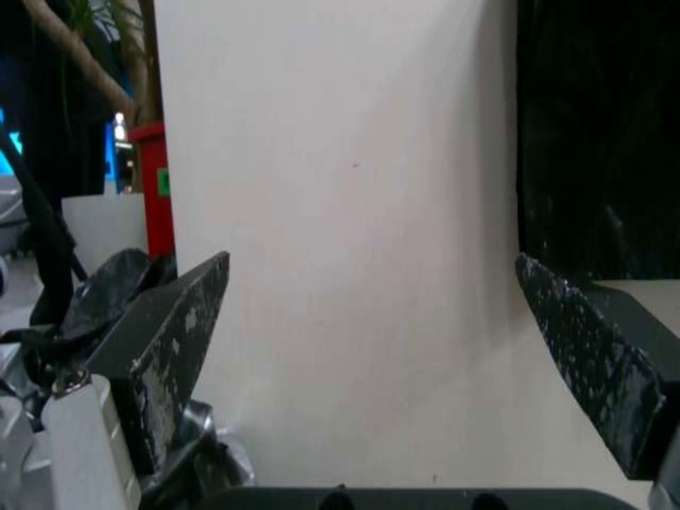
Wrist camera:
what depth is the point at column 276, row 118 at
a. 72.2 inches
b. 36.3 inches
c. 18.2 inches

c.

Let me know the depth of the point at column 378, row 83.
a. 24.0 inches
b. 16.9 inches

b.

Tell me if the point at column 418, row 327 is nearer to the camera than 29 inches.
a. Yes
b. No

a.

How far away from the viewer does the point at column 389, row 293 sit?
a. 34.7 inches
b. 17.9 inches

b.

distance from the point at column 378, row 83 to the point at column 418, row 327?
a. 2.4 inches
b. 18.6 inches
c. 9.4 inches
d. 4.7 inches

c.

